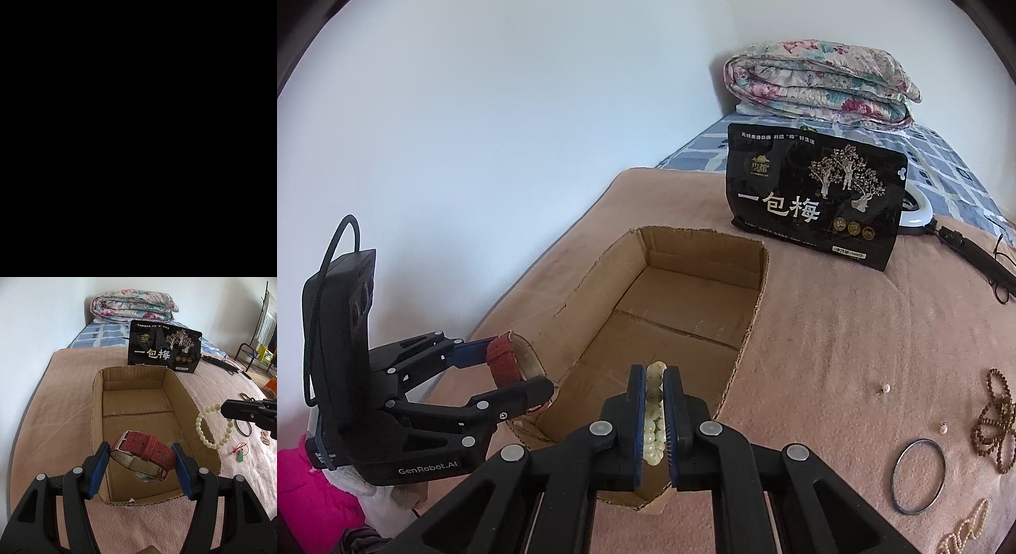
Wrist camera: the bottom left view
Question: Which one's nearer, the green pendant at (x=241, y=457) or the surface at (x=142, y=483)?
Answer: the surface at (x=142, y=483)

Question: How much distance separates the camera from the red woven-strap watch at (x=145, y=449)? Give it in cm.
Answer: 9.1 cm

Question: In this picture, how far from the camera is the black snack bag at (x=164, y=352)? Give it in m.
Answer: 0.369 m

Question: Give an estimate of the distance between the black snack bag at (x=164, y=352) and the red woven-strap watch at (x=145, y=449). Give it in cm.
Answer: 36.4 cm

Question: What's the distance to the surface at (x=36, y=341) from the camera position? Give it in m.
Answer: 0.263 m

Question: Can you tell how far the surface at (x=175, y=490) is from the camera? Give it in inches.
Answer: 6.9 in

